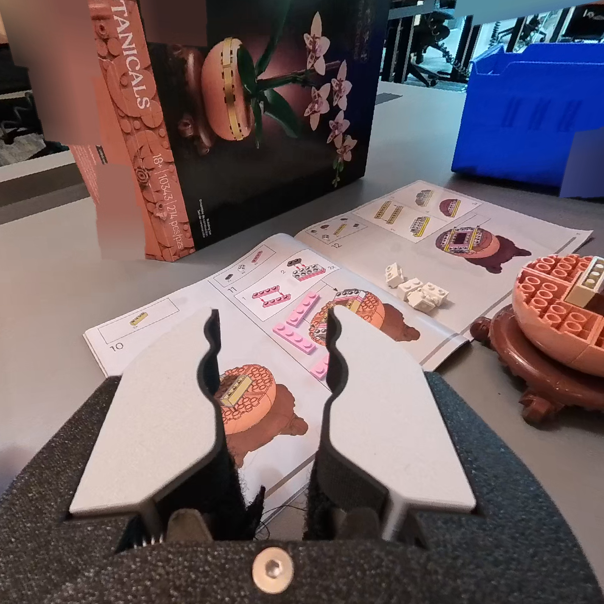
Is point column 185, row 282 more in the foreground than point column 317, row 433?
(A) No
(B) Yes
(A)
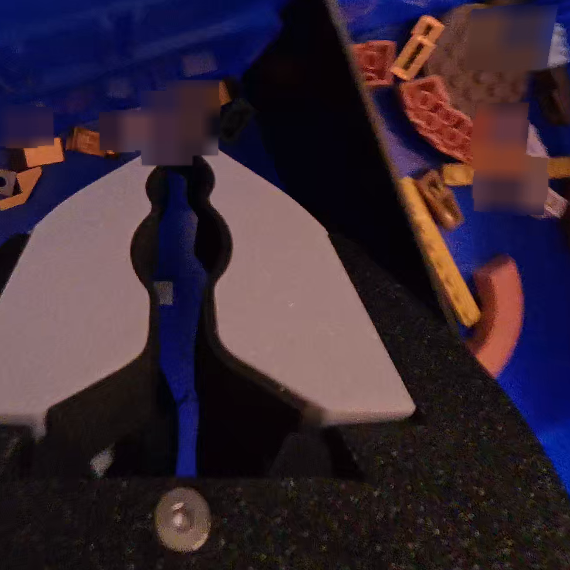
Is the black divider at column 311, row 111 more in the foreground than point column 214, row 496?
(A) Yes
(B) No
(B)
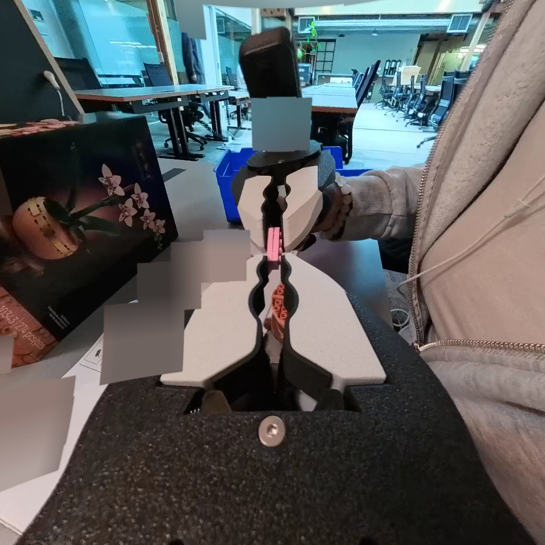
Is point column 373, row 178 more in the foreground than point column 372, row 333?
(A) No
(B) Yes
(A)
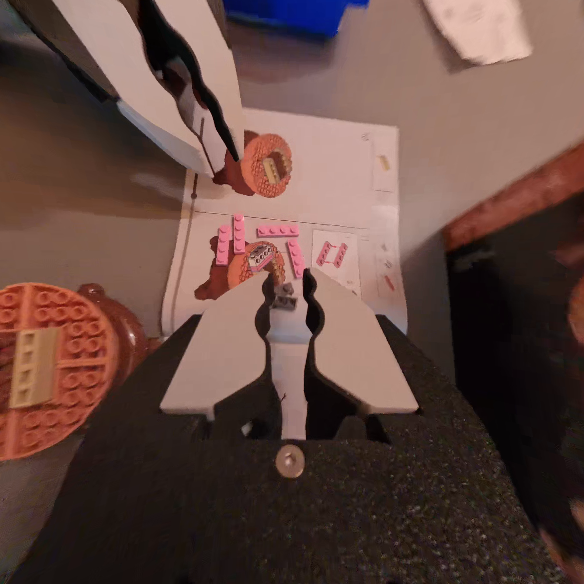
Is the round orange model at column 47, row 363 more in the foreground than the pink plates at column 278, row 231?
(A) No
(B) Yes
(B)
